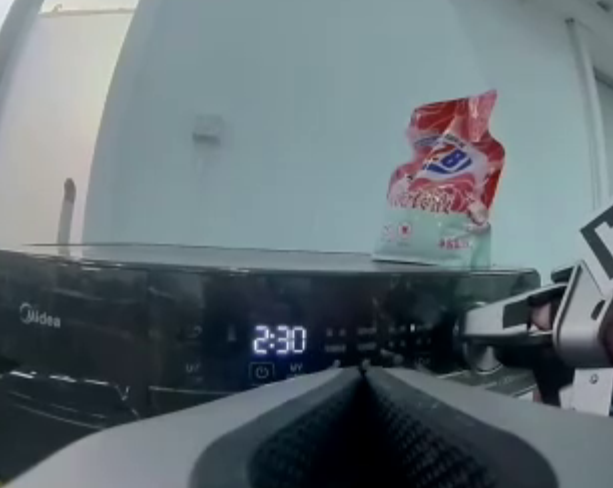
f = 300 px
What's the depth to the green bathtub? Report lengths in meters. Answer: No green bathtub in view, so I can't say.
